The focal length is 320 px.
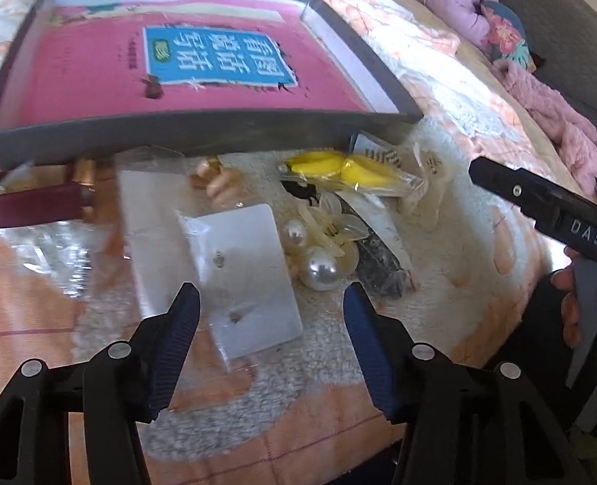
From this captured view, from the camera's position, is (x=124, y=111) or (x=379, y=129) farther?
(x=379, y=129)

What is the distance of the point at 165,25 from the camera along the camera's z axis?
207 millimetres

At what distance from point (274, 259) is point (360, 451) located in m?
0.119

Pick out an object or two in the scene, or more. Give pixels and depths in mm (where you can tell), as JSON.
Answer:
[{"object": "clear bag", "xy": [242, 272]}, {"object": "grey shallow box", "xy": [189, 135], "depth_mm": 150}, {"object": "maroon watch strap", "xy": [25, 207], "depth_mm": 87}]

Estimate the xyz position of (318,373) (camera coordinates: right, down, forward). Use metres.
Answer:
(0.011, 0.064, 0.144)

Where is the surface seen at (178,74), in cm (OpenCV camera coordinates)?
(-8.4, -11.9, 18.9)

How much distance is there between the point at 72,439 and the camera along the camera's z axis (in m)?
0.086

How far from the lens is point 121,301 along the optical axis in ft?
0.394

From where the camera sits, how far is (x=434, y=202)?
0.203 m

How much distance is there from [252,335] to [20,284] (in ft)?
0.357

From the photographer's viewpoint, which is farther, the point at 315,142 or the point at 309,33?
the point at 309,33

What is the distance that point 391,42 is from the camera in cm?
38.7

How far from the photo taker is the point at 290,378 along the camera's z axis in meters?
0.138

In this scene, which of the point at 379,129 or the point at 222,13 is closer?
the point at 379,129

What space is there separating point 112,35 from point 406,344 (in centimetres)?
28.3

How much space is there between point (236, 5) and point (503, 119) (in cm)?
48.7

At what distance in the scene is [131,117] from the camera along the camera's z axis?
12.2 cm

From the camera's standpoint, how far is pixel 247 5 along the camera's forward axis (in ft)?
0.901
